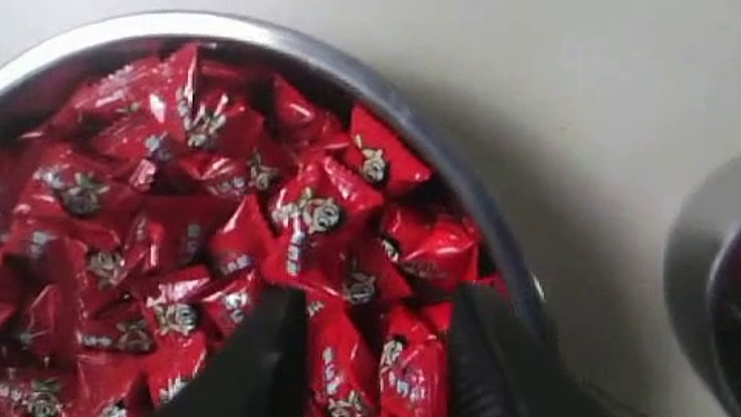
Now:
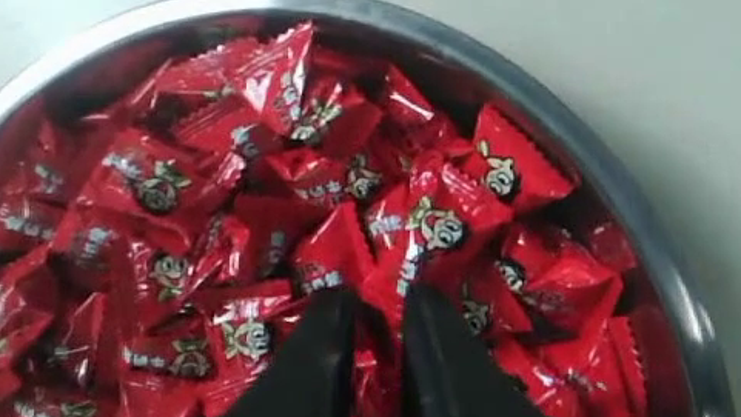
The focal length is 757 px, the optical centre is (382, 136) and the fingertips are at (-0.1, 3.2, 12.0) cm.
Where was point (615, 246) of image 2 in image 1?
[470, 220]
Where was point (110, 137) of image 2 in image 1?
[40, 153]
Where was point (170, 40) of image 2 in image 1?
[82, 65]
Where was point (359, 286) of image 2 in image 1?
[263, 268]
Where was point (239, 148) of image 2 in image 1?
[153, 154]
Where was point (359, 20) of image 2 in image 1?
[238, 39]
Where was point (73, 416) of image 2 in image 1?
[42, 391]
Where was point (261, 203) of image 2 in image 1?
[174, 202]
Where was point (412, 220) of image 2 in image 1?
[296, 209]
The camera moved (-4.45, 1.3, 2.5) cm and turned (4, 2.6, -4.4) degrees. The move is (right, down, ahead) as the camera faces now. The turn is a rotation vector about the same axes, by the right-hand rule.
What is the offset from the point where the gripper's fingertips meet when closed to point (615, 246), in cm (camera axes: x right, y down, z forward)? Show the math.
In image 1: (470, 220)
Lens distortion: small
With the camera's turn undone = (470, 220) rotated by (-4, -2.6, 4.4) degrees = (427, 279)
Shift in x = 427 − 615 = -188 px
Pixels from centre = 427 − 382 = 45 px
Depth = (focal length × move right − pixels from centre × move ahead) / shift = (757 × (-4.45) − 45 × 2.5) / (-188) = (-3368.65 − 112.5) / (-188) = -3481.15 / (-188) = 18.5 cm
Right of the camera = (x − centre x) × depth / focal length = (615 − 382) × 18.5 / 757 = 5.7 cm
Down from the camera = (y − centre y) × depth / focal length = (246 − 136) × 18.5 / 757 = 2.7 cm
Offset = (right, down, depth) − fingertips = (5.7, 2.7, 18.5) − (-0.1, 3.2, 12.0) = (5.8, -0.5, 6.5) cm
Between the fingers? no
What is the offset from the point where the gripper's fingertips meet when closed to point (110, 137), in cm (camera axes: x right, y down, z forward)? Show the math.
In image 1: (40, 153)
Lens distortion: small
With the camera's turn undone = (40, 153) rotated by (-4, -2.6, 4.4) degrees = (-6, 179)
Shift in x = -6 − 110 = -116 px
Pixels from centre = -6 − 382 = -388 px
Depth = (focal length × move right − pixels from centre × move ahead) / shift = (757 × (-4.45) − (-388) × 2.5) / (-116) = (-3368.65 − (-970)) / (-116) = -2398.65 / (-116) = 20.7 cm
Right of the camera = (x − centre x) × depth / focal length = (110 − 382) × 20.7 / 757 = -7.4 cm
Down from the camera = (y − centre y) × depth / focal length = (137 − 136) × 20.7 / 757 = 0.0 cm
Offset = (right, down, depth) − fingertips = (-7.4, 0.0, 20.7) − (-0.1, 3.2, 12.0) = (-7.3, -3.2, 8.7) cm
Between the fingers? no
